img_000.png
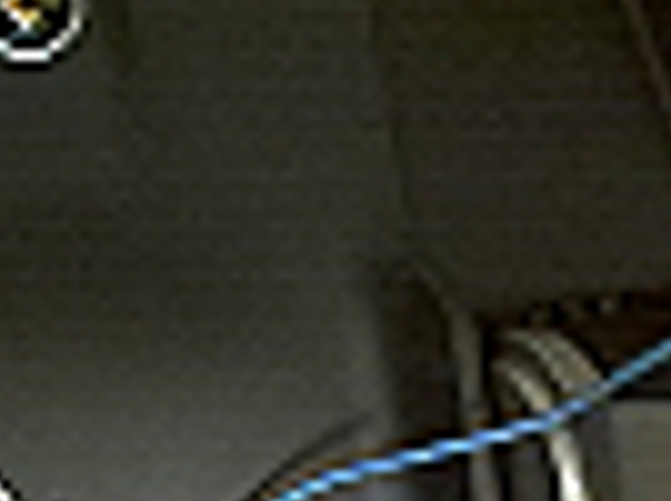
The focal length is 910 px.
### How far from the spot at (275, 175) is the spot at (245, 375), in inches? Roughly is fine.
4 inches

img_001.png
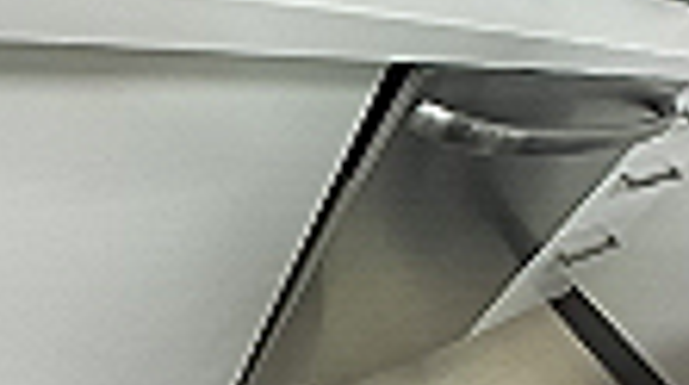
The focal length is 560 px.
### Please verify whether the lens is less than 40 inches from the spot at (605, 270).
no

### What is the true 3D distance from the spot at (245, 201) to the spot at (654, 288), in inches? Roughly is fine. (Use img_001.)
50 inches

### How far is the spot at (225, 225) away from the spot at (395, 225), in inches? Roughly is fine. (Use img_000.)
3 inches

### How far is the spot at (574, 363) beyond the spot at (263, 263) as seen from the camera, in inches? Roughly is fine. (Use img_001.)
35 inches

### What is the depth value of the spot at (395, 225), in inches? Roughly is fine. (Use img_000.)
17 inches

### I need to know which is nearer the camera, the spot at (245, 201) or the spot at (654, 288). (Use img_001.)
the spot at (245, 201)

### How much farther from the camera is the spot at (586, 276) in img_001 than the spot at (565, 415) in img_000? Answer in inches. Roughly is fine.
46 inches

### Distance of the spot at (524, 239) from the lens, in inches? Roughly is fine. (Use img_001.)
39 inches

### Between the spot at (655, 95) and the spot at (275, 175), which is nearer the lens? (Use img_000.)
the spot at (275, 175)

